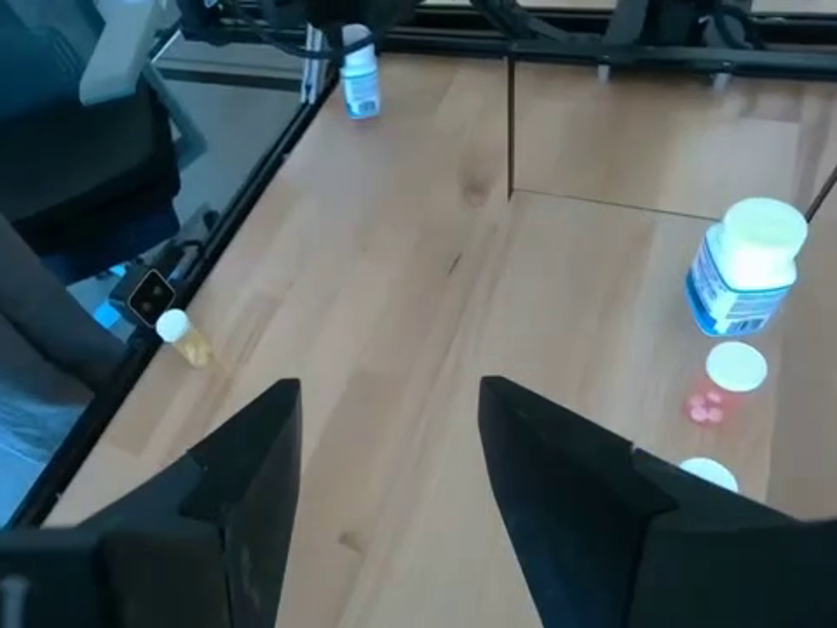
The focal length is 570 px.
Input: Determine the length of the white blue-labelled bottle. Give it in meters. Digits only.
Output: 0.090
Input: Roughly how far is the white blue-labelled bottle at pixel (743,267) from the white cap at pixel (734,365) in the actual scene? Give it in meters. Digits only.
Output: 0.060
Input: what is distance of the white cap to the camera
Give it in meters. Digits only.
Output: 0.295
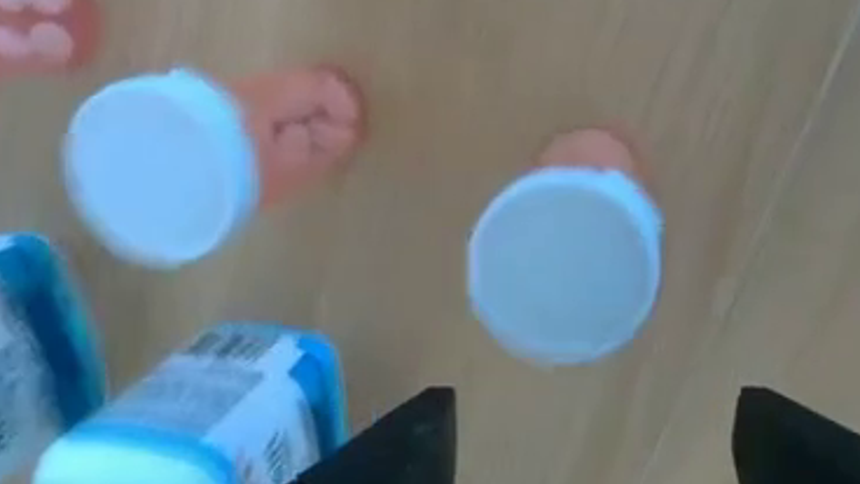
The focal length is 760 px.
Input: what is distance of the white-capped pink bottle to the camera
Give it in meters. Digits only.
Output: 0.105
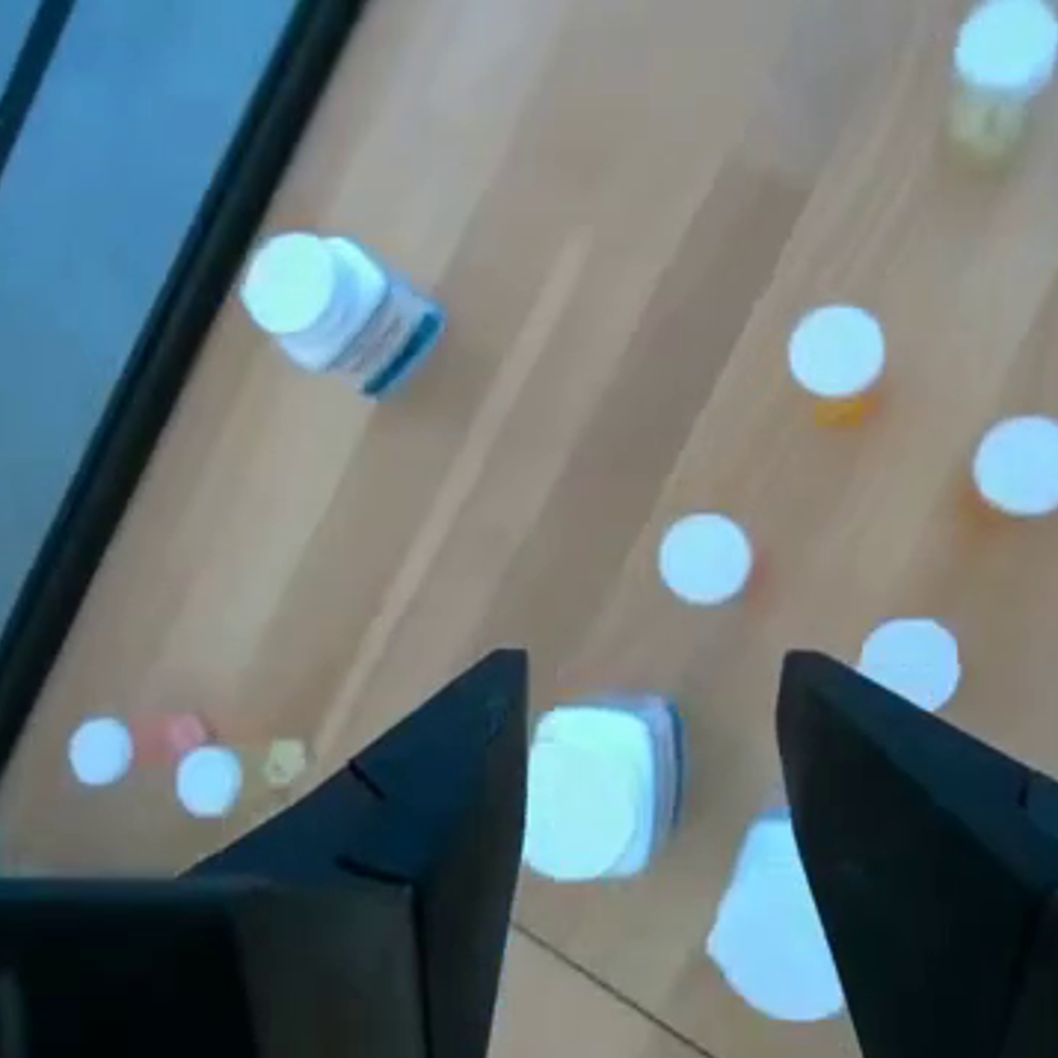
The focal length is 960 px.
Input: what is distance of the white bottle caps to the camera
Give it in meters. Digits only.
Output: 0.275
